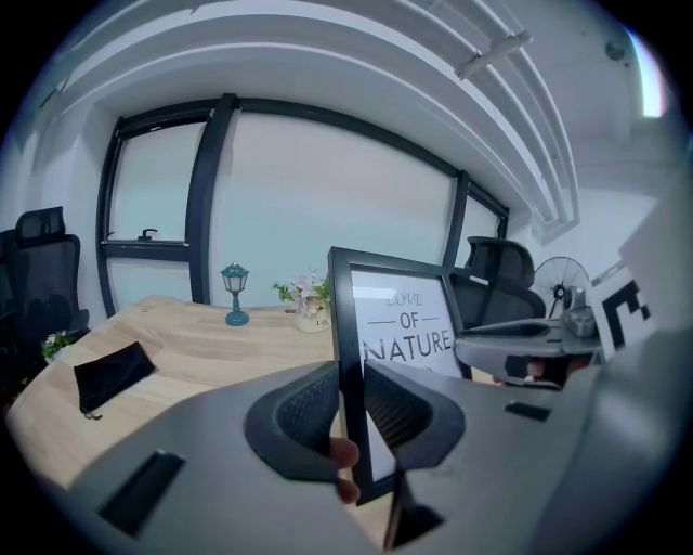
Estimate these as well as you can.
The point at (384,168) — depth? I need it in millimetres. Approx. 916 mm
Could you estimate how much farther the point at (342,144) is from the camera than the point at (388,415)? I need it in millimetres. Approx. 724 mm
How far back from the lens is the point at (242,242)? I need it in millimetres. Approx. 780 mm
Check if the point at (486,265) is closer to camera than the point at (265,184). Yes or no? Yes
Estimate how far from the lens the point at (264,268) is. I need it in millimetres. Approx. 855 mm
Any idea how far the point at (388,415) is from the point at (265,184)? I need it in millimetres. Approx. 1004 mm
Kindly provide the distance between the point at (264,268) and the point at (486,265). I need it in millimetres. Approx. 1062 mm
